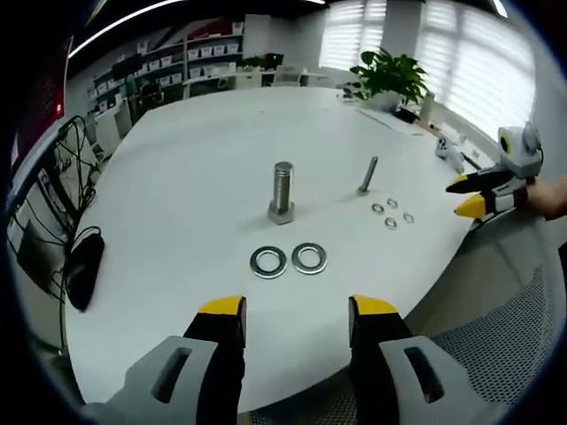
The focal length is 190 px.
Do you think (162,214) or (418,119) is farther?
(418,119)

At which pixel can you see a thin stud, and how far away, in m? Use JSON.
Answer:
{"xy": [367, 175], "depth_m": 0.249}

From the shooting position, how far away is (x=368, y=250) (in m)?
0.201

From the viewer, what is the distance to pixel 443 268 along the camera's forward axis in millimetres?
184

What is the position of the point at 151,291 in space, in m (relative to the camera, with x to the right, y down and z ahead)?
(-0.148, 0.079, 0.139)

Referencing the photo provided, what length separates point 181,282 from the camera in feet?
0.502

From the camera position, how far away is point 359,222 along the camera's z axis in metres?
0.229

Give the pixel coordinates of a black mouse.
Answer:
(83, 266)

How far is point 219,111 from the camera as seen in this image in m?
0.528

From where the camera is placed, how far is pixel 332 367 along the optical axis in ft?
0.376

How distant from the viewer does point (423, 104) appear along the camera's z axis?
2.695 ft

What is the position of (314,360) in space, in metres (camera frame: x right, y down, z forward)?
(0.016, 0.119, 0.119)

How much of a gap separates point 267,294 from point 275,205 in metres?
0.097

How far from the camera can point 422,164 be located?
1.287 feet

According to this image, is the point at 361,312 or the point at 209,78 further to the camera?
the point at 209,78

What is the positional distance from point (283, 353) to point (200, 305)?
0.085 m

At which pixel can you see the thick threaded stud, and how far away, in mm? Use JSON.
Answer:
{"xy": [283, 192], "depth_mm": 193}

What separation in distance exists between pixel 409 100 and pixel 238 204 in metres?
1.092

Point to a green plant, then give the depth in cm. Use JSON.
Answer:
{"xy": [390, 75], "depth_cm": 65.2}

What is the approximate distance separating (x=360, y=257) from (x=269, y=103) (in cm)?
65.0

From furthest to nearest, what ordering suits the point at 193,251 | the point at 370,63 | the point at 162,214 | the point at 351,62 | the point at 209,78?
the point at 351,62
the point at 209,78
the point at 370,63
the point at 162,214
the point at 193,251

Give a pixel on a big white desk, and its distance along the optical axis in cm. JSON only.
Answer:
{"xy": [195, 176], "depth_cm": 26.9}
